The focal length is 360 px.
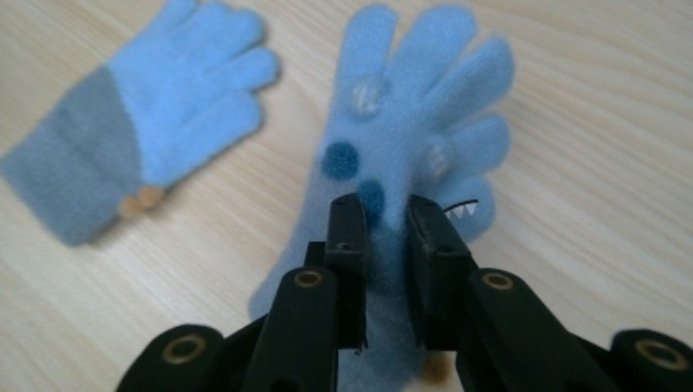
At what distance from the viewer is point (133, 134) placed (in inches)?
6.47

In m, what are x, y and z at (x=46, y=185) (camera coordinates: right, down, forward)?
(-0.131, -0.005, 0.154)

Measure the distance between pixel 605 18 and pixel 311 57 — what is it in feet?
0.491

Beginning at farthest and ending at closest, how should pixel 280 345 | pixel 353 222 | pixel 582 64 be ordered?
pixel 582 64
pixel 353 222
pixel 280 345

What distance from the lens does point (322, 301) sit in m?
0.062

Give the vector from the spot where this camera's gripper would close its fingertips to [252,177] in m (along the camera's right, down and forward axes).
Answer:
(-0.053, -0.015, 0.057)

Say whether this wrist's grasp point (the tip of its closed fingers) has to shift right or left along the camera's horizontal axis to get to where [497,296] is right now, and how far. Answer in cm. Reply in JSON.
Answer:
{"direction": "right", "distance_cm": 1.8}

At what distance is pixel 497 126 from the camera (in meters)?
0.110

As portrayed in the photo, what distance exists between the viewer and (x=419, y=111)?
0.089 meters

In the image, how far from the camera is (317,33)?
7.25 inches

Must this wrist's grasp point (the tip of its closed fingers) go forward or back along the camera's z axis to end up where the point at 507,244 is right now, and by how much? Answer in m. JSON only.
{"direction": "forward", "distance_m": 0.044}

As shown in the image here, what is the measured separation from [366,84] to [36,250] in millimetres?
177

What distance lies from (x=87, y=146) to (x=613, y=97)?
24.7cm

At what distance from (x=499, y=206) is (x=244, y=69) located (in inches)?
5.40

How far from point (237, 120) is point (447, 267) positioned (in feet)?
0.427

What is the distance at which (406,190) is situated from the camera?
90 millimetres

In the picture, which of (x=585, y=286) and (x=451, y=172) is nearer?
(x=451, y=172)

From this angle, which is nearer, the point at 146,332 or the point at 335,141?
the point at 335,141

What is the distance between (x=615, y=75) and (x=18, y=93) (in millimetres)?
302

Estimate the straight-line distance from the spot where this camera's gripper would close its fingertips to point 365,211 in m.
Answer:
0.023

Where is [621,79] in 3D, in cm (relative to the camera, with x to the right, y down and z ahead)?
(13.3, -5.6, 17.0)

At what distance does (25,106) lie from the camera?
183 millimetres

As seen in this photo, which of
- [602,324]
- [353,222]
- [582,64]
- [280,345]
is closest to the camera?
[280,345]

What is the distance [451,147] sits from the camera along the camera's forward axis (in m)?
0.096

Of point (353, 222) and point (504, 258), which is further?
point (504, 258)

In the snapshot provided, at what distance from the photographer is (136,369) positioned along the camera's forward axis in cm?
5.1

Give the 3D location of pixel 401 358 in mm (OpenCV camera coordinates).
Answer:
(13, 37, 80)
